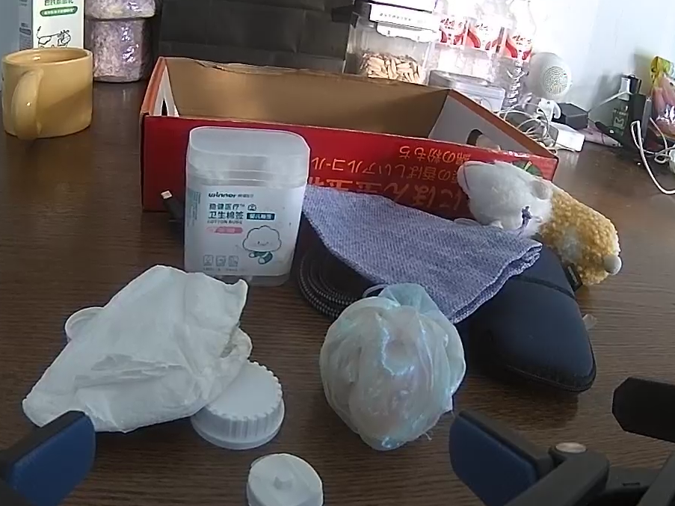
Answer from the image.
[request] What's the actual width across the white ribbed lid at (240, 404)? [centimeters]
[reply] Around 3.8 centimeters, I'd say.
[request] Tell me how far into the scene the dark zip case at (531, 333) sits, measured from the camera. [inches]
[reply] 10.6 inches or so.
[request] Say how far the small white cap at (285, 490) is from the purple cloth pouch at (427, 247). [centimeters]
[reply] Straight line: 16.8 centimeters.
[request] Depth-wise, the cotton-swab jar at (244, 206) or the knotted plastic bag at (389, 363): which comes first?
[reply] The nearer one is the knotted plastic bag.
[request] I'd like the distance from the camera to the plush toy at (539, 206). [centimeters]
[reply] 33.4 centimeters from the camera.
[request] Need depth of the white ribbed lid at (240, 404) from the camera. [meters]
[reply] 0.222 meters.
